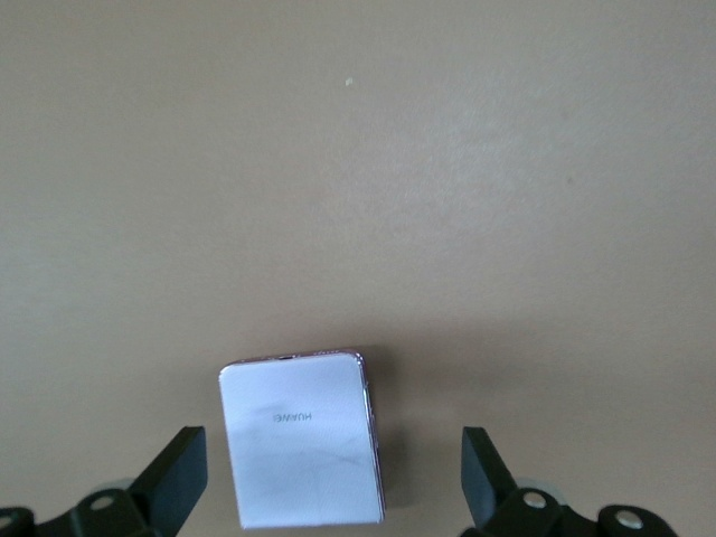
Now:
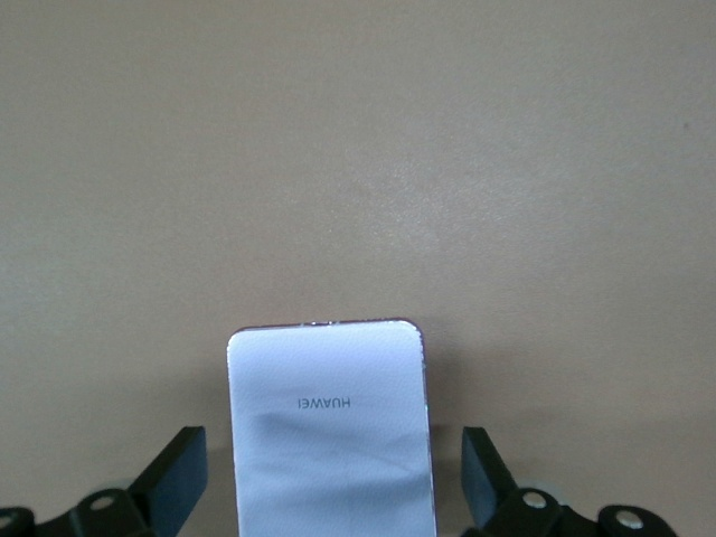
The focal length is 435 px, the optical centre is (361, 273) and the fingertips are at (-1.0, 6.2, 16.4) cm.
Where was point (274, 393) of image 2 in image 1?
[256, 411]
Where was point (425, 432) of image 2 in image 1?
[368, 436]
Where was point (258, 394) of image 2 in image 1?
[245, 412]
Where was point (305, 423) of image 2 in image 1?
[280, 432]
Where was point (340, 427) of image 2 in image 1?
[305, 434]
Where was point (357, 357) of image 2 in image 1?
[314, 382]
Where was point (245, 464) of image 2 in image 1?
[238, 465]
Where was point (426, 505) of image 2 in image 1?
[373, 488]
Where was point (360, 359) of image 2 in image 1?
[316, 384]
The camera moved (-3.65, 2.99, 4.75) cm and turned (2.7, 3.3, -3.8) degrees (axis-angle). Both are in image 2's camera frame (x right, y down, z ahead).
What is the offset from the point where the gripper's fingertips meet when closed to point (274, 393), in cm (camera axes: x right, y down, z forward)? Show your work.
Match in image 1: (256, 411)
Lens distortion: small
Without the rotation = (256, 411) rotated by (-2.7, -3.3, 3.8) degrees = (217, 428)
Parallax in x = 217 - 274 = -57 px
Pixels from centre = 217 - 361 = -144 px
Depth = (focal length * move right - pixels from centre * move ahead) / parallax = (435 * (-3.65) - (-144) * 4.75) / (-57) = (-1587.75 - (-684)) / (-57) = -903.75 / (-57) = 15.9 cm
Right of the camera = (x - centre x) * depth / focal length = (274 - 361) * 15.9 / 435 = -3.2 cm
Down from the camera = (y - centre y) * depth / focal length = (393 - 273) * 15.9 / 435 = 4.4 cm
From the fingertips = (right, down, depth) - fingertips = (-3.2, 4.4, 15.9) - (-1.0, 6.2, 16.4) = (-2.2, -1.8, -0.5) cm
Between the fingers? no
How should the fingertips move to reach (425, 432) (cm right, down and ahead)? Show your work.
Match in image 1: (368, 436)
Lens distortion: small
Without the rotation = (368, 436) rotated by (-2.7, -3.3, 3.8) degrees = (331, 459)
Parallax in x = 331 - 425 = -94 px
Pixels from centre = 331 - 361 = -30 px
Depth = (focal length * move right - pixels from centre * move ahead) / parallax = (435 * (-3.65) - (-30) * 4.75) / (-94) = (-1587.75 - (-142.5)) / (-94) = -1445.25 / (-94) = 15.4 cm
Right of the camera = (x - centre x) * depth / focal length = (425 - 361) * 15.4 / 435 = 2.3 cm
Down from the camera = (y - centre y) * depth / focal length = (432 - 273) * 15.4 / 435 = 5.6 cm
From the fingertips = (right, down, depth) - fingertips = (2.3, 5.6, 15.4) - (-1.0, 6.2, 16.4) = (3.3, -0.6, -1.0) cm
Between the fingers? maybe
